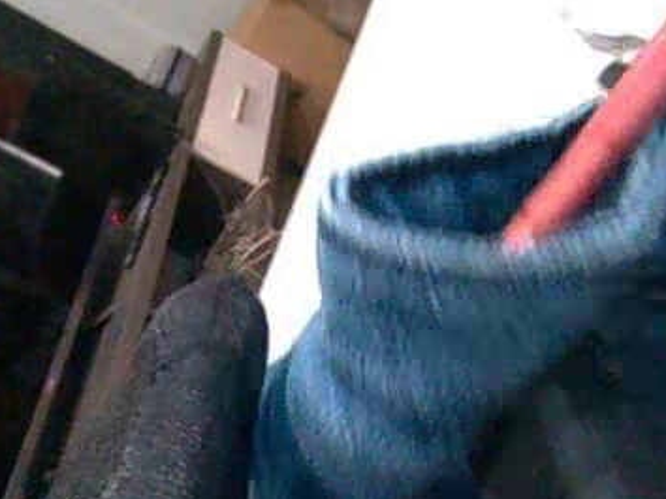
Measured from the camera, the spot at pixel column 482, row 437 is 69 mm away.
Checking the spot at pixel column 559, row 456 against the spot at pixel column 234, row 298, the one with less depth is the spot at pixel column 559, row 456.
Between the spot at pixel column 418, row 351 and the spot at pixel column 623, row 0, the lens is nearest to the spot at pixel column 418, row 351.
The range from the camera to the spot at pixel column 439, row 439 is 68 mm.
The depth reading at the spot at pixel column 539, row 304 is 61 mm.
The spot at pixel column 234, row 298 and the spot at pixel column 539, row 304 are 38 mm apart.
